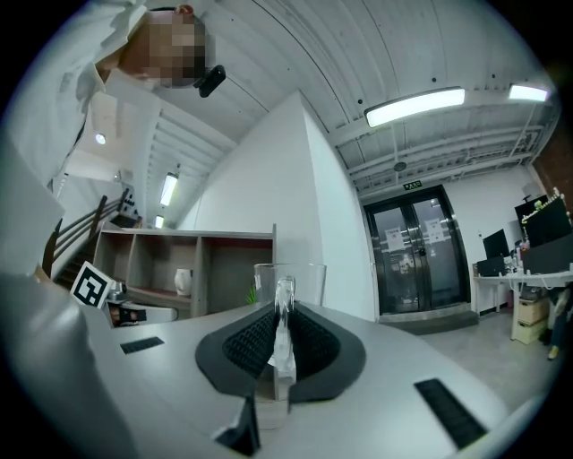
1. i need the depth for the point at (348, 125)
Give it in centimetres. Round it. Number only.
138
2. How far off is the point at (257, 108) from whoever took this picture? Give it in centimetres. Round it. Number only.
121
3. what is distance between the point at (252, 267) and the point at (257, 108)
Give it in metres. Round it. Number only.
1.72
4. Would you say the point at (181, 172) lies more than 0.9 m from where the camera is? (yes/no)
yes
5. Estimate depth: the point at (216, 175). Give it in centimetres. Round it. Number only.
176
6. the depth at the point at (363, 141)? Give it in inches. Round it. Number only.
63
